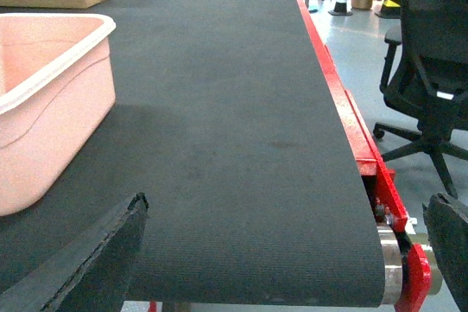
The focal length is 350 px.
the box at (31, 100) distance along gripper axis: 23.4 centimeters
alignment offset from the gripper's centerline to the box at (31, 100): left: 23.9 centimeters / down: 8.5 centimeters
